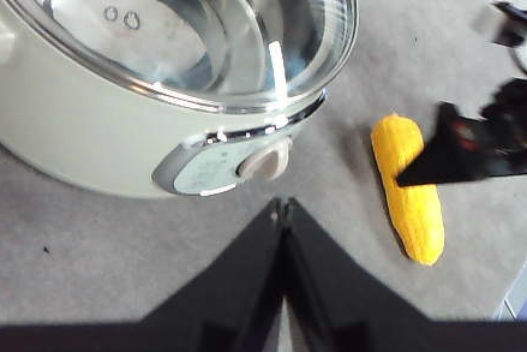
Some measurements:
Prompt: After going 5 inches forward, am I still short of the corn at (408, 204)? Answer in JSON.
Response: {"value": true}

